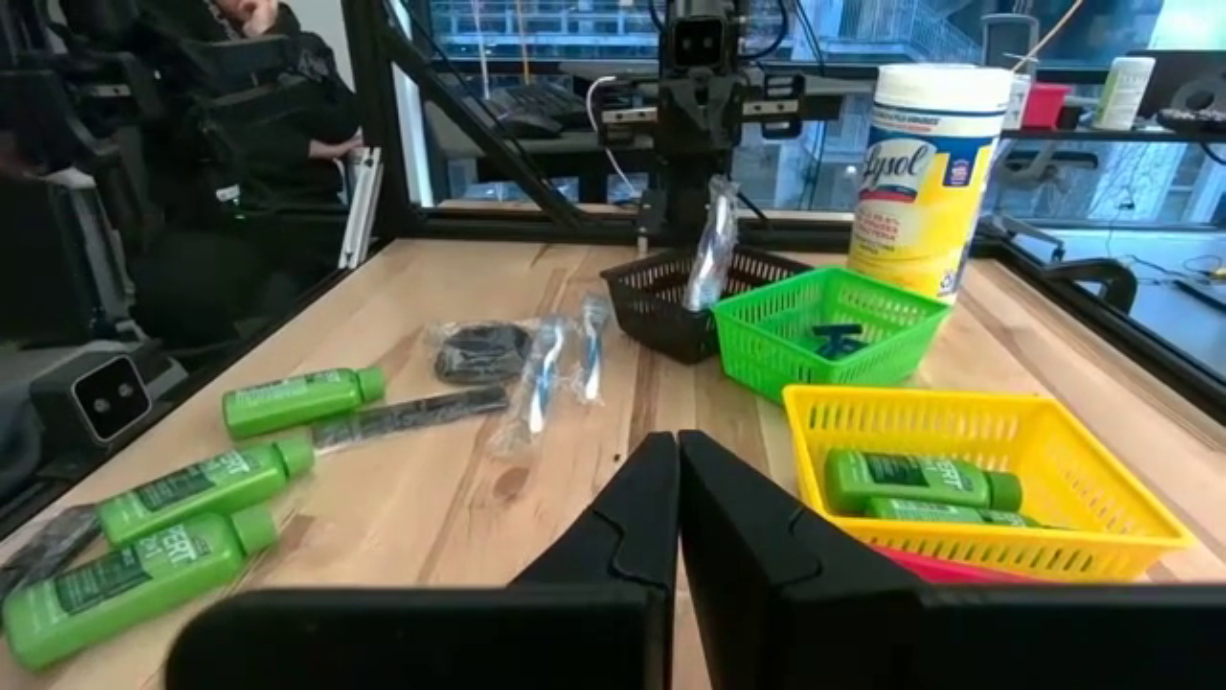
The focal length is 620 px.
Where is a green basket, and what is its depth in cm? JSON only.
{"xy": [763, 345], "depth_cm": 42.8}
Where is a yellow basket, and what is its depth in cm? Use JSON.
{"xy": [1016, 434], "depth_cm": 35.1}
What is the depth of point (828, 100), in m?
1.14
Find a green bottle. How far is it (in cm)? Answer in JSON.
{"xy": [79, 606], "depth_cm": 25.7}
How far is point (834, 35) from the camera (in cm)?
316.4
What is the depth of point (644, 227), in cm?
74.8
